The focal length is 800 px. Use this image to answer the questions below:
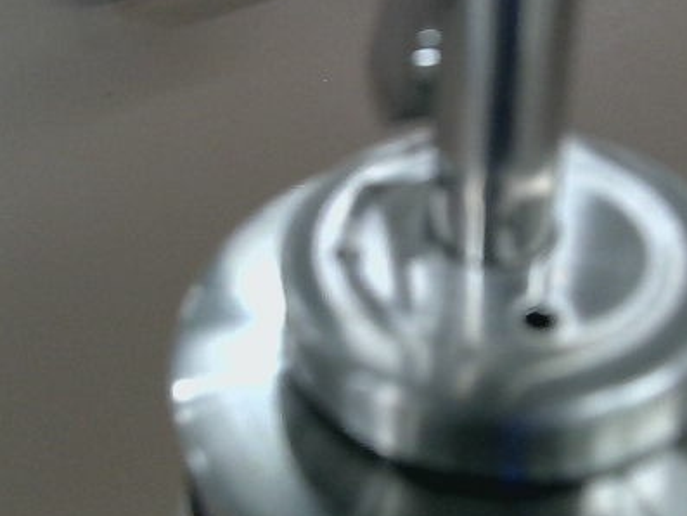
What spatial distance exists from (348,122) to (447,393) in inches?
9.50

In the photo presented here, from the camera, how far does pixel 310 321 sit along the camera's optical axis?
0.468 feet

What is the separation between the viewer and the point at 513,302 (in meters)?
0.140

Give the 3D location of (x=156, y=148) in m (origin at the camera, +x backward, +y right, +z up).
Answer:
(-0.369, -0.085, 0.050)

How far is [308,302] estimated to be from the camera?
145 millimetres

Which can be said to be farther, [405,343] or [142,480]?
[142,480]

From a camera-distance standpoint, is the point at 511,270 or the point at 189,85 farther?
the point at 189,85

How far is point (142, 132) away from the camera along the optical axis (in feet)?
1.240

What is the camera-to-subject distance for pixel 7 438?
28.4 centimetres

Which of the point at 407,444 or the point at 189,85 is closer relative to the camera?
the point at 407,444

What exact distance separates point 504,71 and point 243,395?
0.077 metres

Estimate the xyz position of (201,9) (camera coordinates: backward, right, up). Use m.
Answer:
(-0.436, -0.076, 0.134)

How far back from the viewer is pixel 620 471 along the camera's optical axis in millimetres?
133

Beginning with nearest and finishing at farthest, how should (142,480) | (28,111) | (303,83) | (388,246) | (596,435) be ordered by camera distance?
(596,435)
(388,246)
(142,480)
(303,83)
(28,111)

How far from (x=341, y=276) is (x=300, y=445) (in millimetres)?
32

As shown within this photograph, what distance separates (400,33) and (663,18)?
0.123m

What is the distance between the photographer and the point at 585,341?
13.5 centimetres

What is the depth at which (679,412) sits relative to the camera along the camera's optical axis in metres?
0.138

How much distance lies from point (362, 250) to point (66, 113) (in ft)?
0.961

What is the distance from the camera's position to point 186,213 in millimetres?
338

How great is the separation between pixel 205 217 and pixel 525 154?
0.711 feet

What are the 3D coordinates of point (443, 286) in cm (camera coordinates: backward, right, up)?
(-14.3, 1.8, -0.5)

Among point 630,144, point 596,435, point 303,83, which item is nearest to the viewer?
point 596,435
